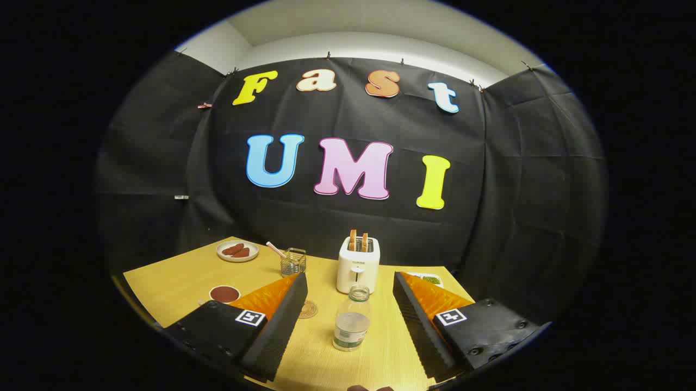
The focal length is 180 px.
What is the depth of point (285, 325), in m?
0.074
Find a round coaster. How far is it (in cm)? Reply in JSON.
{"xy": [308, 313], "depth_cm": 35.1}
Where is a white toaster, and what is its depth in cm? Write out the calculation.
Location: (359, 264)
Endpoints: (338, 263), (378, 267)
Apparent size = sqrt((378 - 338)^2 + (267 - 263)^2) = 40 px
True size: about 11.3 cm
Distance = focal length * true size / apparent size = 180 * 11.3 / 40 = 50.9 cm
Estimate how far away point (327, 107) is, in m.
0.801
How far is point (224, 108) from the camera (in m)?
0.804
